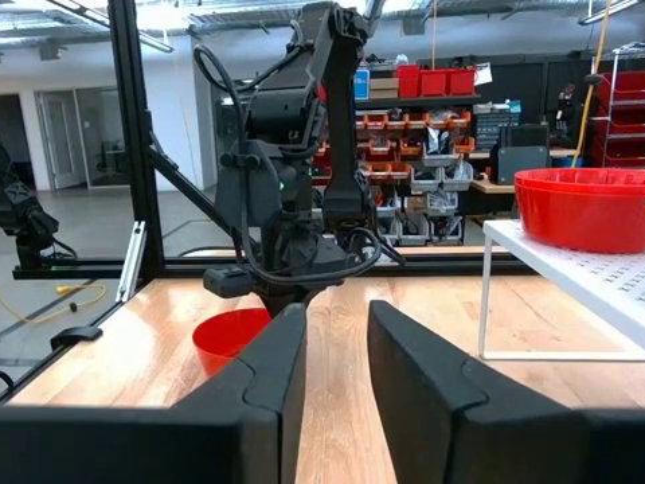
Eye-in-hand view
> Distance of the spot at (106, 97) from the lens? (Unit: m)
~4.37 meters
> Where along the depth axis is the spot at (470, 459), counting from the camera? (Unit: m)
~0.06 meters
> Are the camera and the spot at (360, 297) separated by more than 1 meter? (Y/N)
N
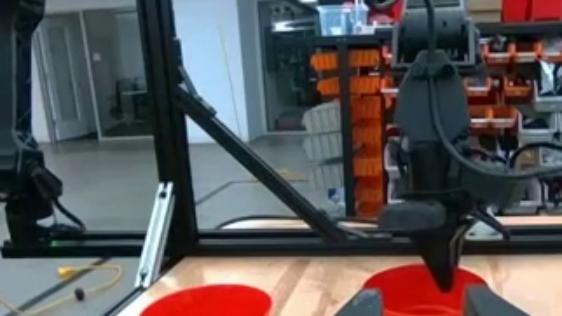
> Distance of the spot at (238, 61) from the lens? (Unit: m)
~4.87 meters
> Where along the depth axis is the spot at (34, 301), counting from the camera? (Unit: m)
~2.54 meters
> Are the camera and the spot at (322, 123) separated by more than 1.2 meters? (Y/N)
Y
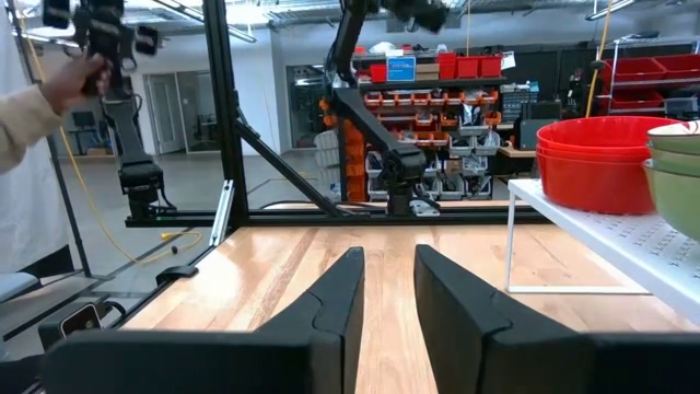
> Distance of the spot at (462, 73) from the lens? (Unit: m)
~2.11 meters
> Where along the depth axis is the spot at (439, 93), counting from the camera? (Unit: m)
~2.17 meters
> Are the camera and the spot at (453, 92) separated by more than 1 meter? (Y/N)
Y
